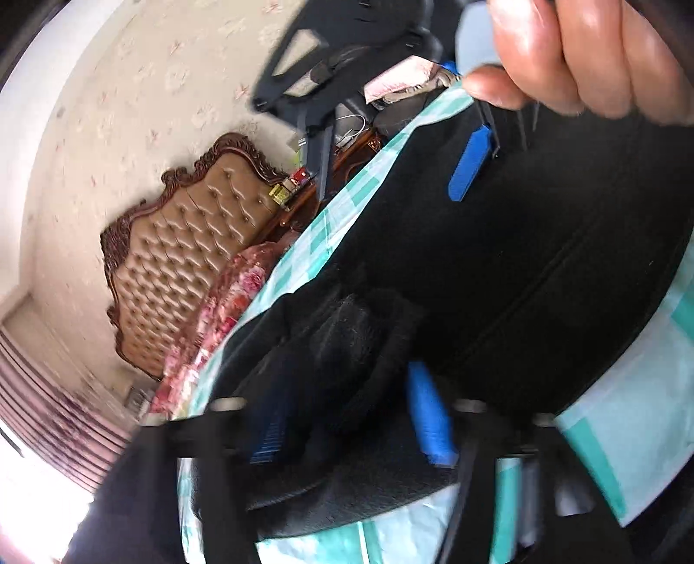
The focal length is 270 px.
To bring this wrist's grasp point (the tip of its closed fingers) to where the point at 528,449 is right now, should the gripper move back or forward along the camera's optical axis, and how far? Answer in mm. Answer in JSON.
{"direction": "back", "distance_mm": 78}

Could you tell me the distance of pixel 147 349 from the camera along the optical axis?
1.726 meters

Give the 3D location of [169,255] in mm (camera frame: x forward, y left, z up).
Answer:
(1433, 1159, 217)

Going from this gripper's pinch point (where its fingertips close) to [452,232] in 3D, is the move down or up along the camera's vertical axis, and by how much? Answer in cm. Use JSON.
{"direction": "up", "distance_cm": 7.3}

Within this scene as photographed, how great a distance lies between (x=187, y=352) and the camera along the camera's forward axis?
4.041 ft

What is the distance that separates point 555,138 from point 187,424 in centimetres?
25.2

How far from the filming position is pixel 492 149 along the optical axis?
143mm

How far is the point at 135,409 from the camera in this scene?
5.546ft

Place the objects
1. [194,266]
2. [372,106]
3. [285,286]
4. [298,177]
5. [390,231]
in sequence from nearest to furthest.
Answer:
[390,231] → [285,286] → [372,106] → [298,177] → [194,266]

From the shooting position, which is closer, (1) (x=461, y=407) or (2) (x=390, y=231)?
(1) (x=461, y=407)

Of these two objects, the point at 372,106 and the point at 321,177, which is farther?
the point at 372,106

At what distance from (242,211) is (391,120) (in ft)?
3.193

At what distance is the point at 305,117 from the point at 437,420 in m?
0.132

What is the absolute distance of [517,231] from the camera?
130 millimetres

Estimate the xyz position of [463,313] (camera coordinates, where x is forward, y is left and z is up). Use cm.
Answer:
(13.5, -6.0, -1.3)

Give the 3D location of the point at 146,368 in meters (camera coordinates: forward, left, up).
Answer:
(1.815, 1.820, -0.704)

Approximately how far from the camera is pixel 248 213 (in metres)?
1.403

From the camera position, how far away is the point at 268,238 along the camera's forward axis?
1474mm

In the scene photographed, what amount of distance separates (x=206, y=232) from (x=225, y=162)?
17.06 inches

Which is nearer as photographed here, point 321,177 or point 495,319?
point 495,319

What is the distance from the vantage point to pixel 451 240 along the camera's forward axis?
166mm

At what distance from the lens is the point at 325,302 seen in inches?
8.21

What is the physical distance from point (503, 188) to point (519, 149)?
0.122ft

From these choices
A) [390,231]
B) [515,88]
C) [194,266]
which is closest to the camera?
[515,88]

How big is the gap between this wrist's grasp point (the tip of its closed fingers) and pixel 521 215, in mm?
128

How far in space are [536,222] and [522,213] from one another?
0.48 inches

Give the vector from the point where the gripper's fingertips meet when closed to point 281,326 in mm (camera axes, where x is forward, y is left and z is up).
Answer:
(96, 60, 3)
